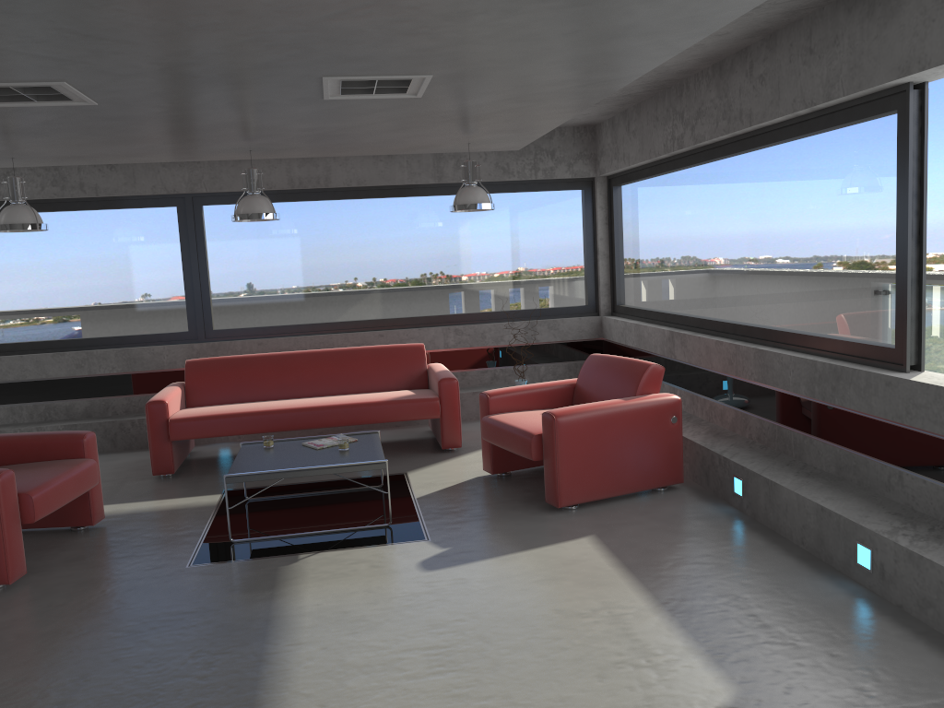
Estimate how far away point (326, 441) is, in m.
5.860
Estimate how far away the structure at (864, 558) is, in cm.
398.0
